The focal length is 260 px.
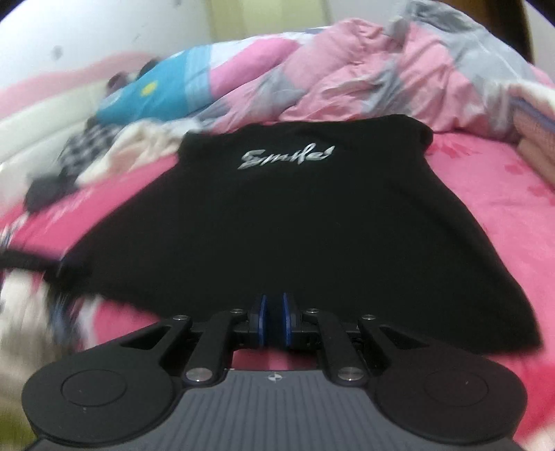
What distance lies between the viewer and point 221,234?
0.779 ft

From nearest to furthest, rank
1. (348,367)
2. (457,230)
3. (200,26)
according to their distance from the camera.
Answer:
(348,367) < (457,230) < (200,26)

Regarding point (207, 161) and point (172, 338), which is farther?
point (207, 161)

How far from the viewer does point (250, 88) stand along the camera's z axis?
679mm

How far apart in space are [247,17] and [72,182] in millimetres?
2049

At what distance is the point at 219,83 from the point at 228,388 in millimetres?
840

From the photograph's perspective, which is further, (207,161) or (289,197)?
(207,161)

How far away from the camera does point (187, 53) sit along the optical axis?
734mm

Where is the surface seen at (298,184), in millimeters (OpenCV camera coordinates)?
(27, -65, 306)

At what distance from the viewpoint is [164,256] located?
0.726 ft

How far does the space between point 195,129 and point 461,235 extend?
0.668 metres

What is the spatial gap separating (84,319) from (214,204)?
0.194m

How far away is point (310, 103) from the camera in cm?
62.8

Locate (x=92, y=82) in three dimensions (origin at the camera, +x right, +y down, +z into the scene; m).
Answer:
(-0.981, -0.830, 0.922)

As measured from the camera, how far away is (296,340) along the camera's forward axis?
0.296ft

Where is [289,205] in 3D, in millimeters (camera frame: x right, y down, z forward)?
(14, -34, 266)

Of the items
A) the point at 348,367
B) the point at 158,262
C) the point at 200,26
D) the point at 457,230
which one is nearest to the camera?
the point at 348,367

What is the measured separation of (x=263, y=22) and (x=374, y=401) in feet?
8.043

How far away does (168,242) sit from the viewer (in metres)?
0.242

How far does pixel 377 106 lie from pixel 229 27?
6.812ft

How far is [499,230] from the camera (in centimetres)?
17.3

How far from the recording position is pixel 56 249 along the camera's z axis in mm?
281

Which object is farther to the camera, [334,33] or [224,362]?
[334,33]
